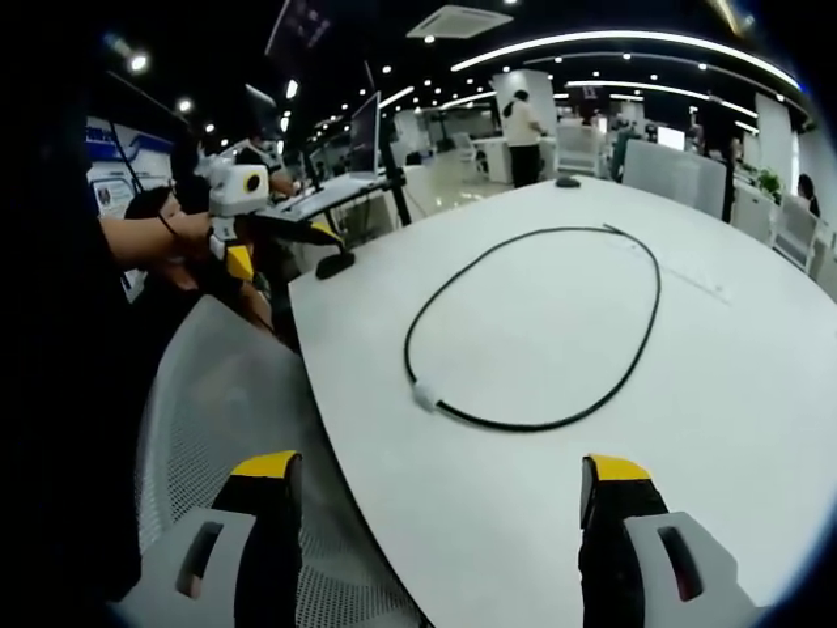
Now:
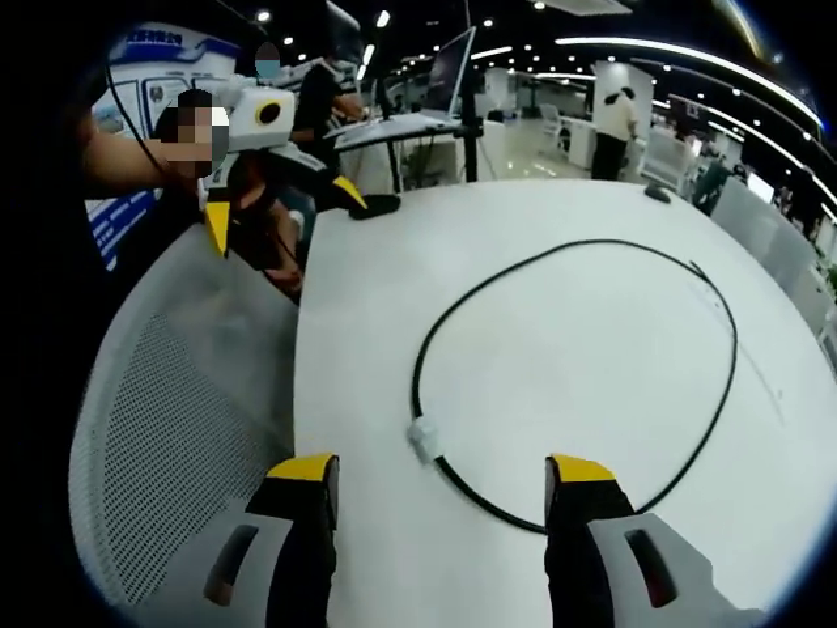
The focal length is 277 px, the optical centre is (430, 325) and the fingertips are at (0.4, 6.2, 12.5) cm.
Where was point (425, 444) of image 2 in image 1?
[427, 395]
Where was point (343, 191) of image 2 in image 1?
[322, 232]
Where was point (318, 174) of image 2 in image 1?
[297, 224]
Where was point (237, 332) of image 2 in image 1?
[255, 392]
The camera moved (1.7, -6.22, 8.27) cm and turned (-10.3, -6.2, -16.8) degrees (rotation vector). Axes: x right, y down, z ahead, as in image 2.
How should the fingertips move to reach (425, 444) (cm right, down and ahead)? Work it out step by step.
Match in image 1: (427, 395)
Lens distortion: small
With the camera's turn undone = (427, 395) rotated by (10.3, 6.2, 16.8) degrees = (444, 345)
Parallax in y = 345 - 444 = -99 px
Pixels from centre = 345 - 325 = 20 px
Depth = (focal length * move down - pixels from centre * move ahead) / parallax = (277 * (-6.22) - 20 * 8.27) / (-99) = (-1722.94 - 165.4) / (-99) = -1888.34 / (-99) = 19.1 cm
Right of the camera ~ -0.4 cm
Down from the camera ~ 8.8 cm
From the fingertips = (right, down, depth) - fingertips = (-0.4, 8.8, 19.1) - (0.4, 6.2, 12.5) = (-0.8, 2.6, 6.6) cm
Is that point where the fingertips would close? no
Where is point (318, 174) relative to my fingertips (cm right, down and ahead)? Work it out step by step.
Match in image 1: (297, 224)
Lens distortion: significant, but it mostly cancels in the depth
With the camera's turn undone = (297, 224) rotated by (10.3, 6.2, 16.8) degrees = (364, 136)
Parallax in x = 364 - 318 = 46 px
Pixels from centre = 364 - 430 = -66 px
Depth = (focal length * move right - pixels from centre * move ahead) / parallax = (277 * 1.7 - (-66) * 8.27) / 46 = (470.9 - (-545.82)) / 46 = 1016.72 / 46 = 22.1 cm
Right of the camera ~ -10.8 cm
Down from the camera ~ -14.4 cm
From the fingertips = (right, down, depth) - fingertips = (-10.8, -14.4, 22.1) - (0.4, 6.2, 12.5) = (-11.2, -20.6, 9.6) cm
Is that point where the fingertips would close? no
